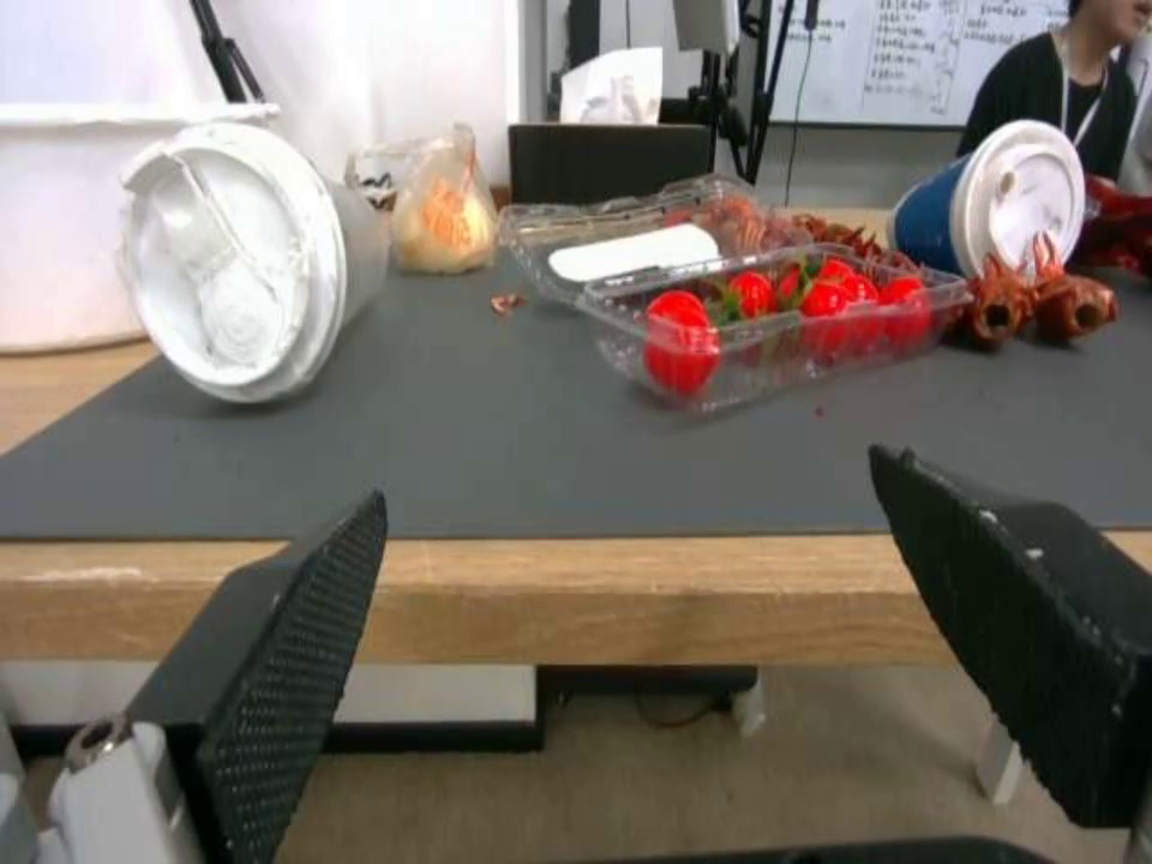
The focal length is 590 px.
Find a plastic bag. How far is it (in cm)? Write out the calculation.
Location: (445, 208)
Edge pixels: (396, 199), (492, 199)
Span in the image = 492 - 396 = 96 px
Actual span ≈ 7.3 cm
Depth = focal length * actual span / span in the image = 590 * 7.3 / 96 = 44.9 cm
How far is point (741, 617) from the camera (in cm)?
17.1
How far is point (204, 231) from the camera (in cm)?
23.5
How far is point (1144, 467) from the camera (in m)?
0.221
